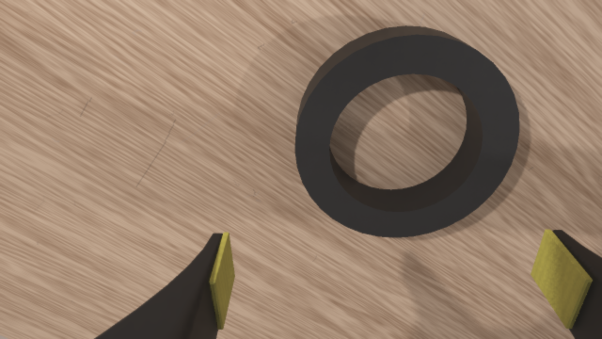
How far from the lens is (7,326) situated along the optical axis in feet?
1.02

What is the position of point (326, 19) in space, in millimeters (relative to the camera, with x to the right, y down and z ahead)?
(13, -74, 202)

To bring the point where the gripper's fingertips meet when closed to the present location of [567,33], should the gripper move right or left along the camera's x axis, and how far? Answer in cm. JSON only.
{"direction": "right", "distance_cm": 10.7}

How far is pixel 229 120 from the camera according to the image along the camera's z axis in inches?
8.99

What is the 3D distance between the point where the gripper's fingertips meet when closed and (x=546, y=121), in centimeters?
16.1

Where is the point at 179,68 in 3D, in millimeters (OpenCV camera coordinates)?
(-64, -53, 216)

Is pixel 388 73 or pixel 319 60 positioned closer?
pixel 388 73

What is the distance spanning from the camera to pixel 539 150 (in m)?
0.23

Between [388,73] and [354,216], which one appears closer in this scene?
[388,73]

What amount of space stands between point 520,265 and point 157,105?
0.25m

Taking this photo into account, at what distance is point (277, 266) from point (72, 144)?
14.6cm

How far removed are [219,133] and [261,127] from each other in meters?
0.02

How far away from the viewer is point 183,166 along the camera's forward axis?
243 mm

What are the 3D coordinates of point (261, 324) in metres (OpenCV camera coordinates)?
(-0.029, 0.114, 0.303)

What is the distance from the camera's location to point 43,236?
0.27 meters

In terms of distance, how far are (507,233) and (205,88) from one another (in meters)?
0.20

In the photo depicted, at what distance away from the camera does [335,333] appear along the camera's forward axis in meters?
0.31

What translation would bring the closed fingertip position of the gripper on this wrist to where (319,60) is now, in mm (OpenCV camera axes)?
(-14, -80, 93)

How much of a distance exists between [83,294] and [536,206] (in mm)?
308

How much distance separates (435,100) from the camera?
0.22 m

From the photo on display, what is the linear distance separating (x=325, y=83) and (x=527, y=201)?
148 mm

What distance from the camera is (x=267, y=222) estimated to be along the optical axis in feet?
0.85

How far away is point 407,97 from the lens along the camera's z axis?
0.22 meters
